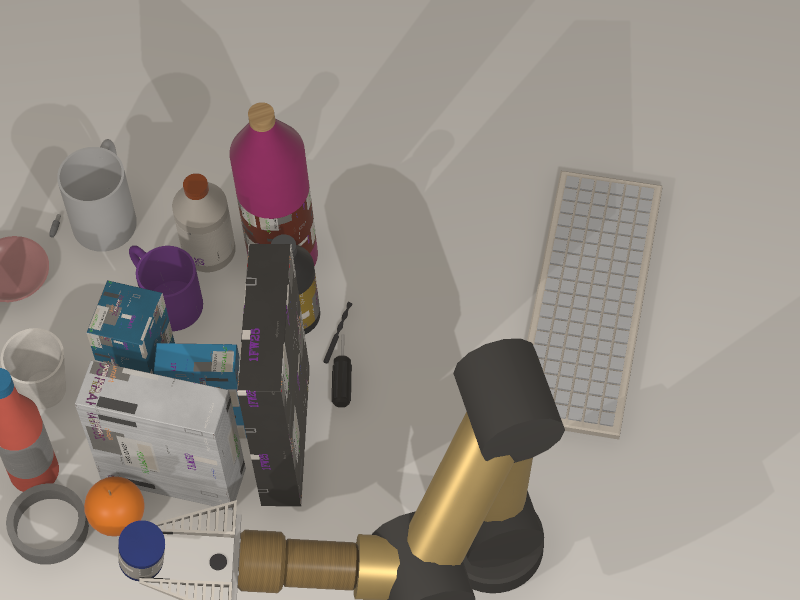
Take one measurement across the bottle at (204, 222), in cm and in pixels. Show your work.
True size ≈ 6.4 cm
Edge pixels: (177, 228), (229, 217)
Size in the image = sqrt((229 - 177)^2 + (228 - 217)^2) = 53 px
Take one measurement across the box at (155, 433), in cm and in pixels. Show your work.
True size ≈ 19.8 cm
Edge pixels: (79, 417), (241, 452)
Size in the image = sqrt((241 - 79)^2 + (452 - 417)^2) = 166 px
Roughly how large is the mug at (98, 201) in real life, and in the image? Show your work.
True size ≈ 13.4 cm
Edge pixels: (82, 148), (113, 249)
Size in the image = sqrt((113 - 82)^2 + (249 - 148)^2) = 106 px
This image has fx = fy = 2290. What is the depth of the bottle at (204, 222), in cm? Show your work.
Distance = focal length * true size / size in the image = 2290 * 6.4 / 53 = 276.5 cm
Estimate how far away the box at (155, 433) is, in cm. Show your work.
Distance = focal length * true size / size in the image = 2290 * 19.8 / 166 = 273.1 cm
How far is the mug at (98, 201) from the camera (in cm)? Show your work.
Distance = focal length * true size / size in the image = 2290 * 13.4 / 106 = 289.5 cm
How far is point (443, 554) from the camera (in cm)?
239.5
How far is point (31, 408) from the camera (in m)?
2.606
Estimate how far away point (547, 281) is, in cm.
282.4
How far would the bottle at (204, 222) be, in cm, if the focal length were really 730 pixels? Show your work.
Distance = focal length * true size / size in the image = 730 * 6.4 / 53 = 88.2 cm
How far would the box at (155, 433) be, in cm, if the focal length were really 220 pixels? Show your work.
Distance = focal length * true size / size in the image = 220 * 19.8 / 166 = 26.2 cm
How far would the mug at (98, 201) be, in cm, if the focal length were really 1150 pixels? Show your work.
Distance = focal length * true size / size in the image = 1150 * 13.4 / 106 = 145.4 cm
